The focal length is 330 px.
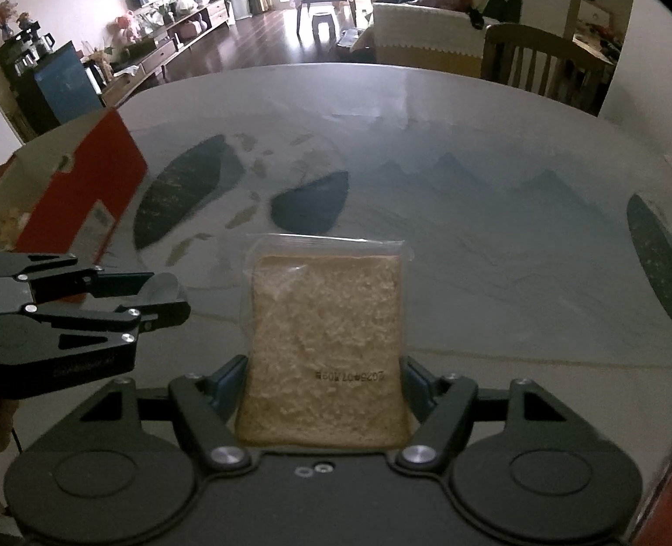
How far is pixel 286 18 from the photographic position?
9.946ft

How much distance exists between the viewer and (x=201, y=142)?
38.4 cm

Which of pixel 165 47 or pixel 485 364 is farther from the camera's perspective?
pixel 165 47

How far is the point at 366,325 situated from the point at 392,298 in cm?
1.9

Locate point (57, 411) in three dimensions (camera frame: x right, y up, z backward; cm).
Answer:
(-26.6, -12.9, -20.6)

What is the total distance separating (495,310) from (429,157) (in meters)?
0.185

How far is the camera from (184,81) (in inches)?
20.48

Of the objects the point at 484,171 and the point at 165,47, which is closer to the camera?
the point at 484,171

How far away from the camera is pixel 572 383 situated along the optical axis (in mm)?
198

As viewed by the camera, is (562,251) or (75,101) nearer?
(562,251)

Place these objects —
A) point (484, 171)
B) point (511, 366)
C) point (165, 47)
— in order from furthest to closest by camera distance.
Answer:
point (165, 47), point (484, 171), point (511, 366)

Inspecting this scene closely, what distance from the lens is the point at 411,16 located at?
1.259 meters

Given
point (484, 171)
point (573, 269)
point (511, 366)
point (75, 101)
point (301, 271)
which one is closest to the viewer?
point (301, 271)

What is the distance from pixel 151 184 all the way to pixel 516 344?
1.387 feet

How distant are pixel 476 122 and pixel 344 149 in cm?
18.6

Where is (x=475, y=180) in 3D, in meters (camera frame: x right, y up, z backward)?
(0.146, 0.098, -0.312)

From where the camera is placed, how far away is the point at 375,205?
299 mm

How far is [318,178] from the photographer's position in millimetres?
323

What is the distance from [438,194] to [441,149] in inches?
2.95

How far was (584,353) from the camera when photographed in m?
0.209

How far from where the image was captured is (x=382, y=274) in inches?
6.21

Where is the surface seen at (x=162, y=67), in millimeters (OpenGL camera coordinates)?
(-1571, 1929, -2278)

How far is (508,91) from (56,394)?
0.725 m
